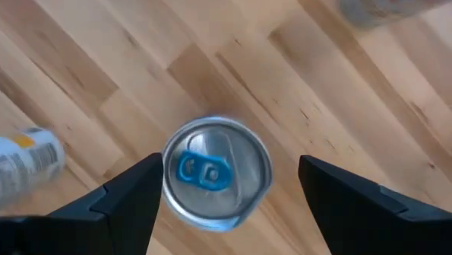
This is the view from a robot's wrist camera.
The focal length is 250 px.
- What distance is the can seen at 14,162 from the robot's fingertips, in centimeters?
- Around 18.4 cm, I'd say.
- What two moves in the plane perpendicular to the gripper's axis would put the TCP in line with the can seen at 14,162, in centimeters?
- It's 16.5 cm left and 4.0 cm down.
